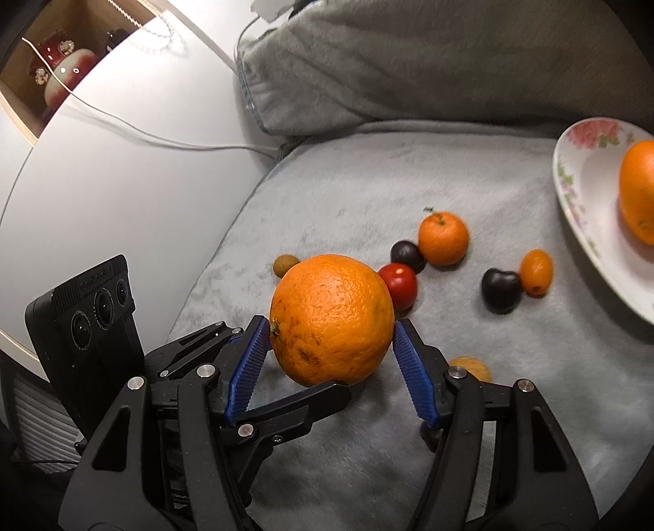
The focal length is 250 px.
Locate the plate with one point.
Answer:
[580,191]

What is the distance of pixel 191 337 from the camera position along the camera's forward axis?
0.169 m

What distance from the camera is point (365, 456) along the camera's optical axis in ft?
0.392

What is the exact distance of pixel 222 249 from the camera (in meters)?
0.374

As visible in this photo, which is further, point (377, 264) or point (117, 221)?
point (117, 221)

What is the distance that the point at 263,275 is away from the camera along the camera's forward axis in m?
0.273

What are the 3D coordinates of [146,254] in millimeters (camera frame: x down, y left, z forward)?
(-5, 278, 312)

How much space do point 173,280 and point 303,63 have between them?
375 millimetres

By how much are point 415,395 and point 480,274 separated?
10.4cm

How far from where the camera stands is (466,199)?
0.178 m

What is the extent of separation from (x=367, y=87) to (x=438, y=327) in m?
0.265

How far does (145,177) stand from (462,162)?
40.7 cm

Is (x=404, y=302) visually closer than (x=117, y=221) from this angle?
Yes

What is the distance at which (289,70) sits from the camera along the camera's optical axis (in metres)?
0.277

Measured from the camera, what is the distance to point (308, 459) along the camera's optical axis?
13.5 centimetres

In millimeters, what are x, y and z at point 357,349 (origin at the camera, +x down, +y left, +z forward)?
(38, -12, 101)

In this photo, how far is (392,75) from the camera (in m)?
0.208

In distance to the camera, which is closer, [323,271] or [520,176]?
[323,271]
